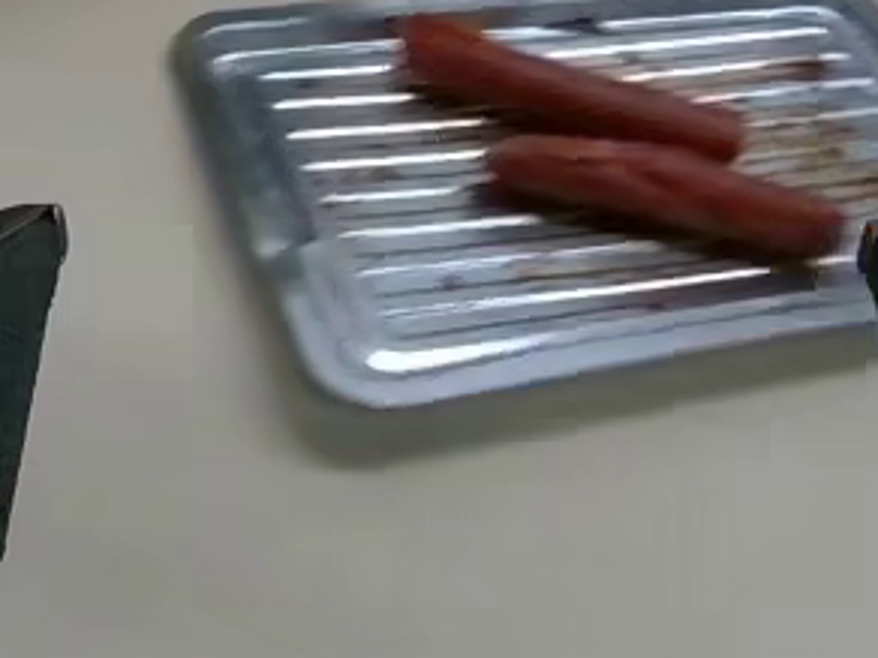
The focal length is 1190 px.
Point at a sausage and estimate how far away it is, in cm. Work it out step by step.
Pixel: (455, 58)
Endpoints: (404, 43), (735, 152)
Span in pixels = sqrt((735 - 404)**2 + (152 - 43)**2) = 348 px
Physical span ~ 8.8 cm
Depth = focal length * physical span / span in pixels = 1190 * 8.8 / 348 = 30.1 cm
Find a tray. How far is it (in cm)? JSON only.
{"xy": [422, 289], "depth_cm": 25.0}
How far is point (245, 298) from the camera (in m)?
0.25
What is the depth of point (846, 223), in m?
0.29
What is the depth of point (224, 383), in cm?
22.8
